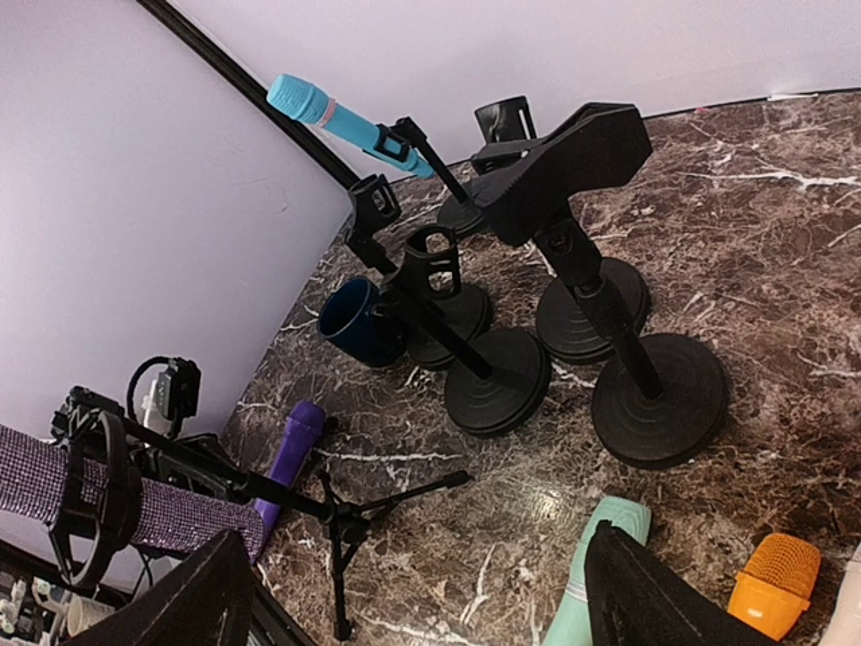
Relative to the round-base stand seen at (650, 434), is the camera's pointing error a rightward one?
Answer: no
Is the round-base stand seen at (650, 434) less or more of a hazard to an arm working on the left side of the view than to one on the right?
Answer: less
